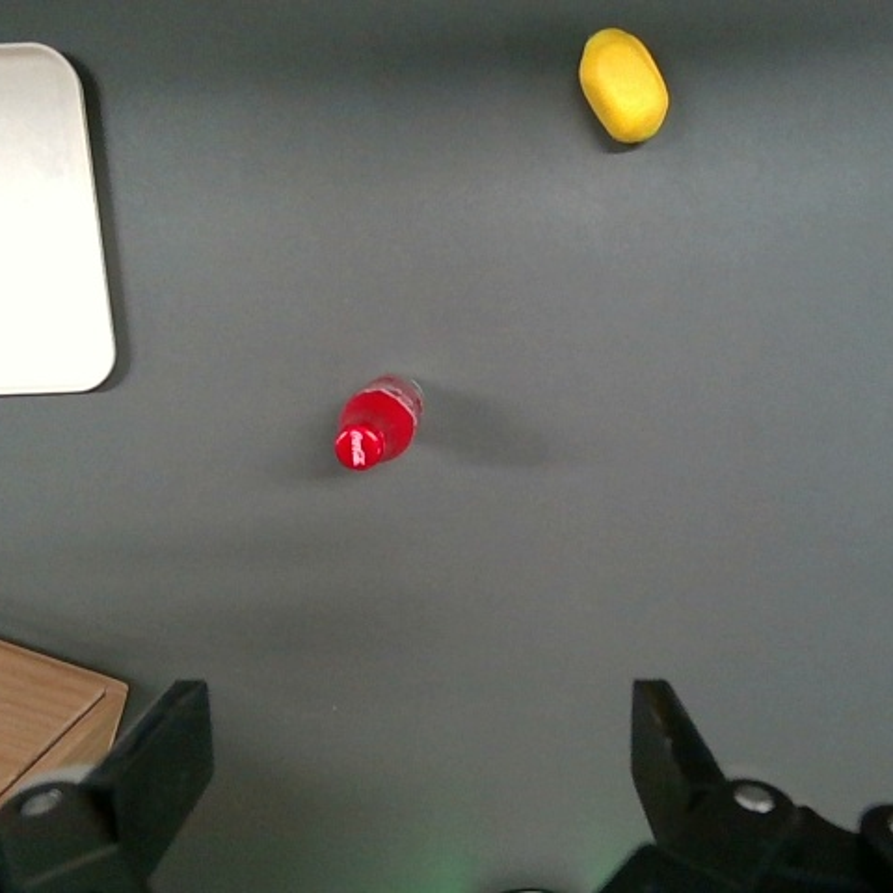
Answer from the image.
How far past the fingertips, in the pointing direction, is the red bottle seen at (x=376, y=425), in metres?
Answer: 0.289 metres.
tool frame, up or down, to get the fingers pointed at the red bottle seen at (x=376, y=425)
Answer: Up.
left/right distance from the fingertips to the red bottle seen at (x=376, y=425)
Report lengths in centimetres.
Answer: 4.2 centimetres to the left.
